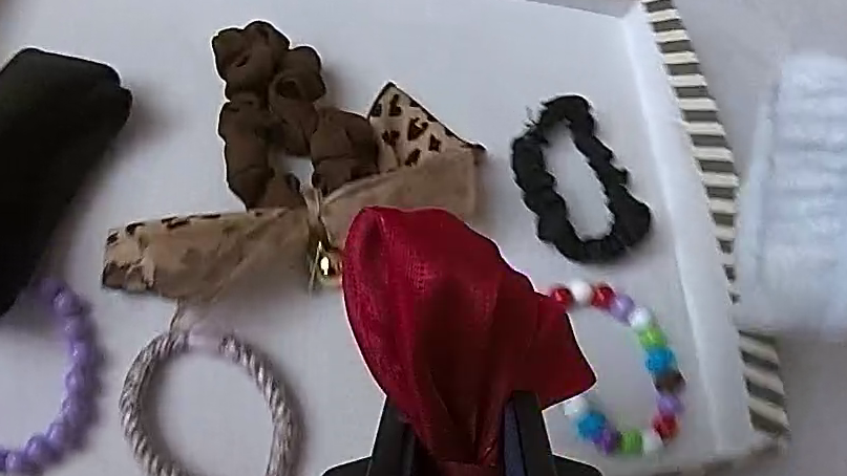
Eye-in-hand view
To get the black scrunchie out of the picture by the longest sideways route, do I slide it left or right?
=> left
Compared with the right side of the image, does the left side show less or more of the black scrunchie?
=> less
